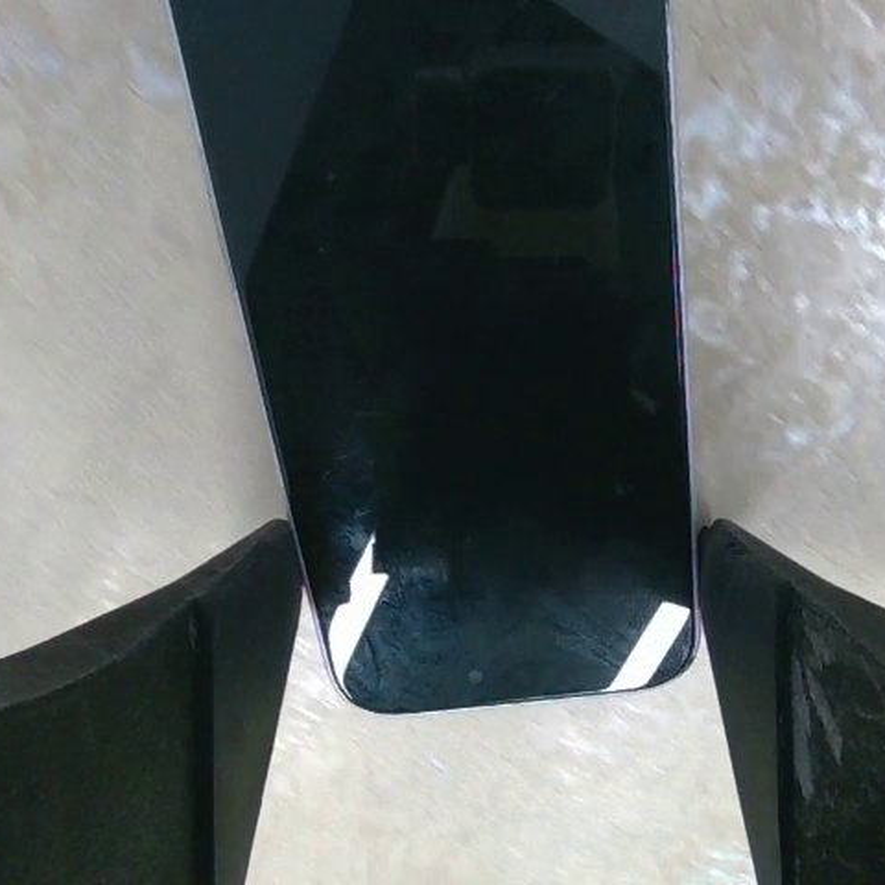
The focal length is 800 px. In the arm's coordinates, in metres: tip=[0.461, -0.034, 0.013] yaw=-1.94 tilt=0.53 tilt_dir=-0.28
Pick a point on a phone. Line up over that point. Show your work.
Phone: pixel (443, 139)
Going straight down, the gripper lands at: (500, 537)
Offset right in the picture ≈ -0.008 m
Offset up in the picture ≈ 0.069 m
Picture right, in the arm's axes = (cos(yaw), sin(yaw)) = (cos(-1.94), sin(-1.94)) = (-0.361, -0.933)
Picture up, in the arm's axes = (-sin(yaw), cos(yaw)) = (0.933, -0.361)
Move = offset right × picture right + offset up × picture up = -0.008 × (-0.361, -0.933) + 0.069 × (0.933, -0.361) = (0.067, -0.017) m
Target = tip + move = (0.461, -0.034) + (0.067, -0.017) = (0.528, -0.051) m
Distance to move = √(0.067² + (-0.017)²) = 0.069 m
Lined up to begin with (within 0.02 m)? 0.069 ≥ 0.02, so no
